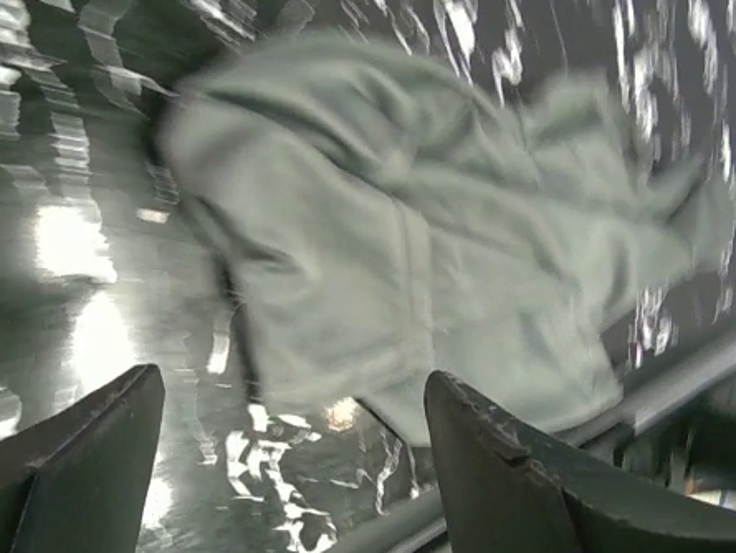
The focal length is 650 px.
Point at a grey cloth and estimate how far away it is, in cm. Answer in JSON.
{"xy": [407, 226], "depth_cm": 31.3}
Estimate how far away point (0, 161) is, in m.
0.25
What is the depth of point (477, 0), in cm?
36.6
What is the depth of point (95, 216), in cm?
27.1
